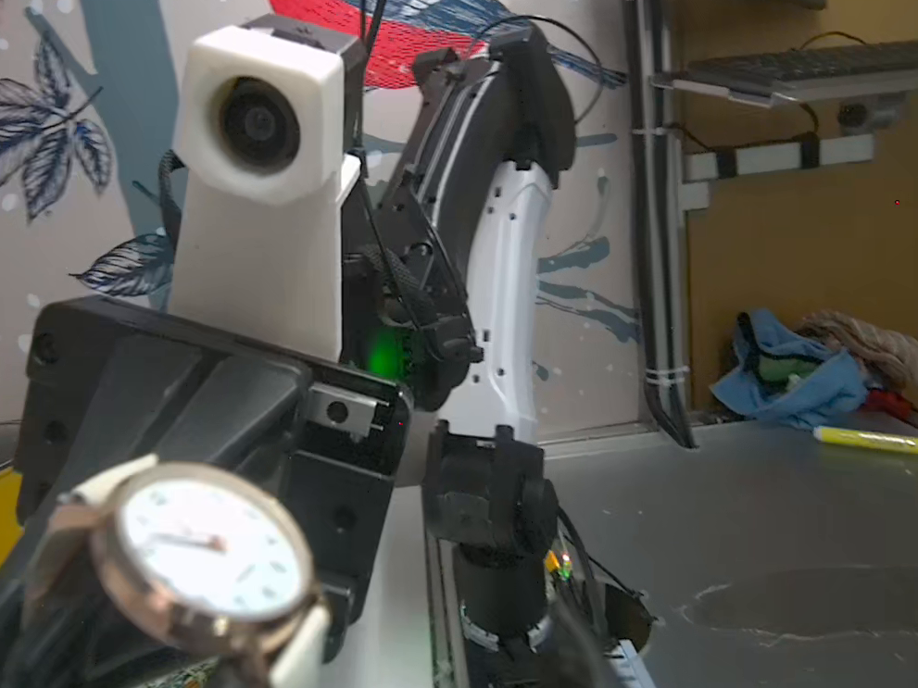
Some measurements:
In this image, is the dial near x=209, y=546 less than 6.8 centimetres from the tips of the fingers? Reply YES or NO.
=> YES
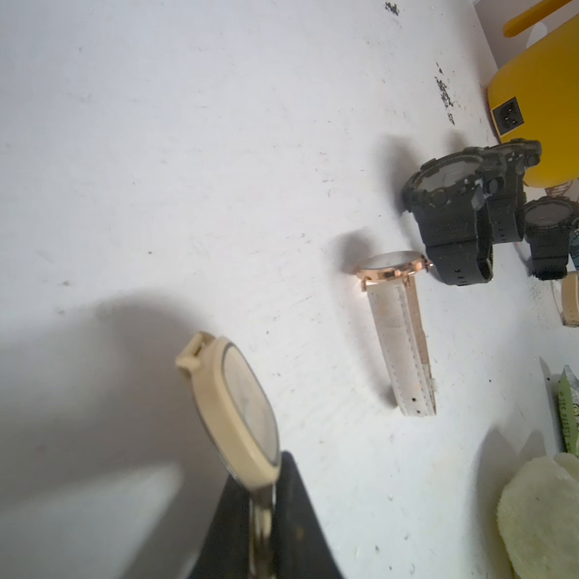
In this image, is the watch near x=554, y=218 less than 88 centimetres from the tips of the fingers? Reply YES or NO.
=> YES
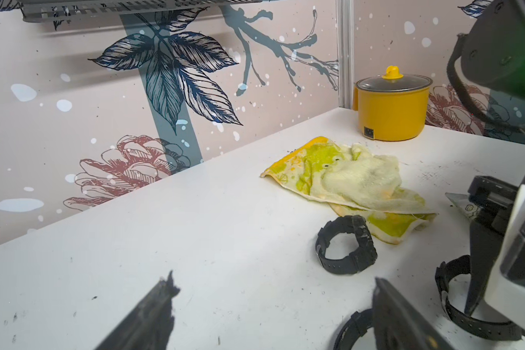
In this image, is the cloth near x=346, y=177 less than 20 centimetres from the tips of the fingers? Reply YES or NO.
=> NO
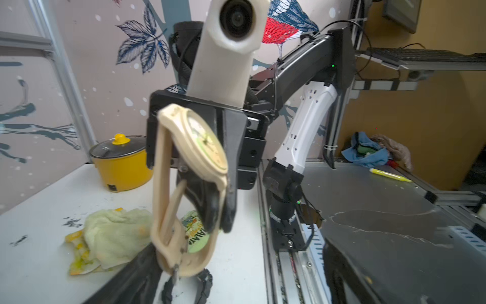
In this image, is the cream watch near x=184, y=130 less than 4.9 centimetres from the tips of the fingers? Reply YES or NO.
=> NO
